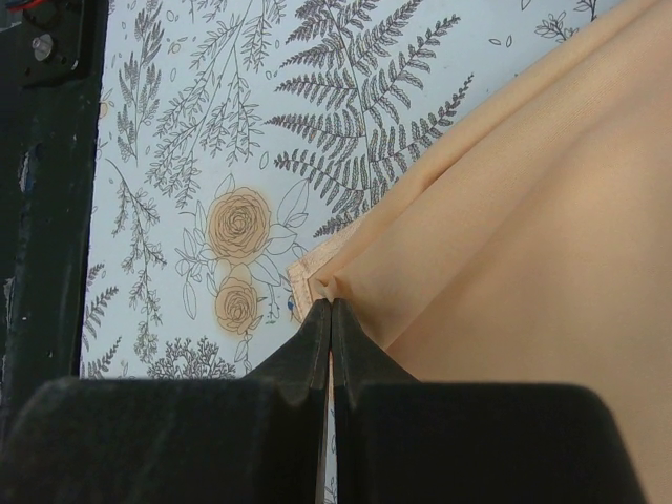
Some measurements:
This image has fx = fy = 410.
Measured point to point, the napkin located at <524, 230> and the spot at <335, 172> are nine centimetres apart.
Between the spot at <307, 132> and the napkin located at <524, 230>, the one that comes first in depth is the napkin located at <524, 230>.
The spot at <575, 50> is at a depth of fourteen centimetres.
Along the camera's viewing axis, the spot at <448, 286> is sixteen centimetres out.
